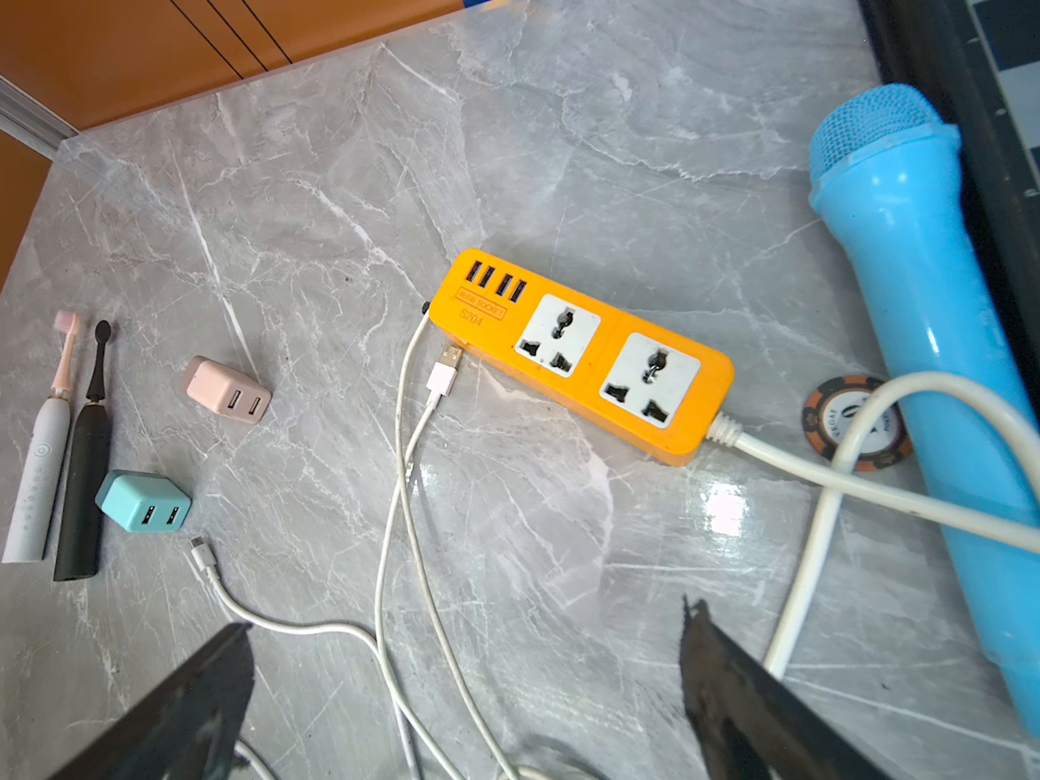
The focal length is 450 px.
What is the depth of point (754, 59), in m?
0.263
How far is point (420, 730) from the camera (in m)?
0.235
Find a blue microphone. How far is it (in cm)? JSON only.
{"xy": [884, 148], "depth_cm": 18.2}
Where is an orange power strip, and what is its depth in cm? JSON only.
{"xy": [640, 379], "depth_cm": 21.1}
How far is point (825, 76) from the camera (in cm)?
24.5
